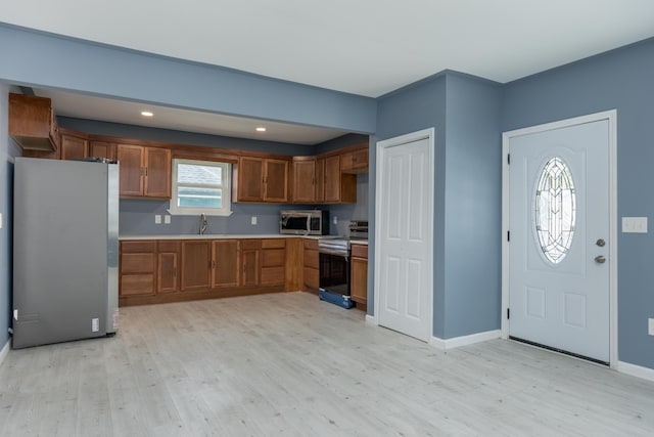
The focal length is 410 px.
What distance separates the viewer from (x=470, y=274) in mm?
3744

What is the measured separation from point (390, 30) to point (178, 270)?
4.03 metres

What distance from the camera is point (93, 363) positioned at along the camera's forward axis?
315 centimetres

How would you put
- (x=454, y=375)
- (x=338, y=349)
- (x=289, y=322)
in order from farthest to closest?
(x=289, y=322), (x=338, y=349), (x=454, y=375)

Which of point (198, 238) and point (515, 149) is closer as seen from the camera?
point (515, 149)

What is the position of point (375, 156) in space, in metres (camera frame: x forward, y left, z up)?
(4.46, -0.53, 0.68)

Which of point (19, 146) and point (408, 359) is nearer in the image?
point (408, 359)

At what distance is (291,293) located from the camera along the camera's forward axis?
6.11m

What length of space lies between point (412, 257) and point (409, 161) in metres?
0.95

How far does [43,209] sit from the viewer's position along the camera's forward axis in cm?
357

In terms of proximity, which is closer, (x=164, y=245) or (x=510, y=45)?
(x=510, y=45)

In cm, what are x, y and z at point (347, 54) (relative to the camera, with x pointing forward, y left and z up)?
(323, -17, 130)

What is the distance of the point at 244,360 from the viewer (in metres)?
3.25

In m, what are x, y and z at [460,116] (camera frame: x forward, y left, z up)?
(3.67, -1.20, 0.92)

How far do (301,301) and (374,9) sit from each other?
12.9ft

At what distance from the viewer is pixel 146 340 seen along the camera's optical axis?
12.3 feet

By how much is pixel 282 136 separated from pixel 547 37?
4.05 m

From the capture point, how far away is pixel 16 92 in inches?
141

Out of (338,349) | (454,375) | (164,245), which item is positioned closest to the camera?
(454,375)

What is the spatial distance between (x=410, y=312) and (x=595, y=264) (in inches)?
63.2

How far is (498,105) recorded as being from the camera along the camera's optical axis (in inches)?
154

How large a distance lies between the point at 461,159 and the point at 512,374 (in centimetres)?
182

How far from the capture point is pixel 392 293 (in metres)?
4.20
